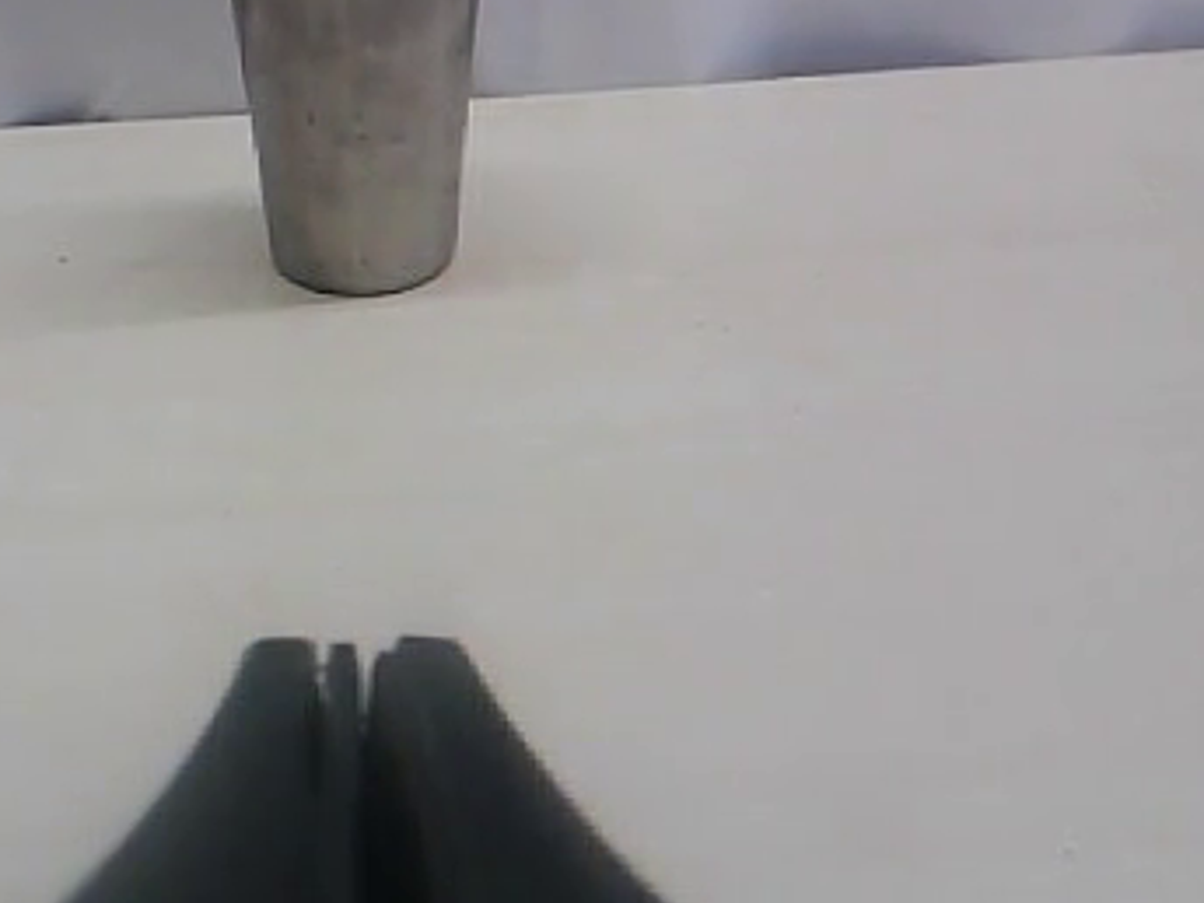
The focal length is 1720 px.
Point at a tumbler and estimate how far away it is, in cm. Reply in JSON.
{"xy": [355, 22], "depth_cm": 49.3}
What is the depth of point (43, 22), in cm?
65.4
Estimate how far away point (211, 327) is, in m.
0.54
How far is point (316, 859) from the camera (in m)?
0.09
